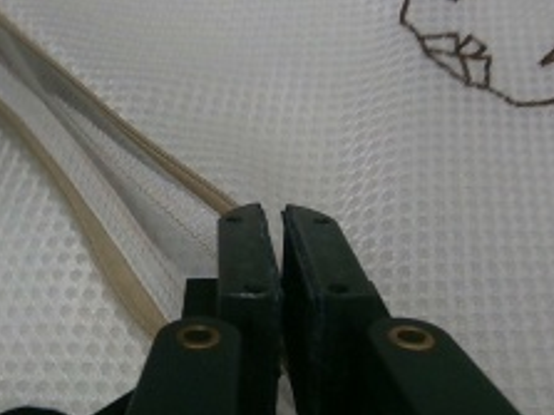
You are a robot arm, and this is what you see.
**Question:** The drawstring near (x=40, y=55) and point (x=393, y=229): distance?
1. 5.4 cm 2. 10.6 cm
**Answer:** 2

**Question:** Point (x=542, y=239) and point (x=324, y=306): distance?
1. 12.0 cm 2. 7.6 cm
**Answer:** 2

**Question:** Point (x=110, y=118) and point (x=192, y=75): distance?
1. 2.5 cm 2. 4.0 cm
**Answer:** 1

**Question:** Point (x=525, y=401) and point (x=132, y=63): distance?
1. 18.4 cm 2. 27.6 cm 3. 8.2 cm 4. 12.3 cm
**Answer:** 4

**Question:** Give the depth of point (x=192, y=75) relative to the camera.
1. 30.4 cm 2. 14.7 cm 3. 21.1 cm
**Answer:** 2

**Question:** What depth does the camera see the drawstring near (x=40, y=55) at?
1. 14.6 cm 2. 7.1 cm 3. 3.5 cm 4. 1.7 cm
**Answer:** 1

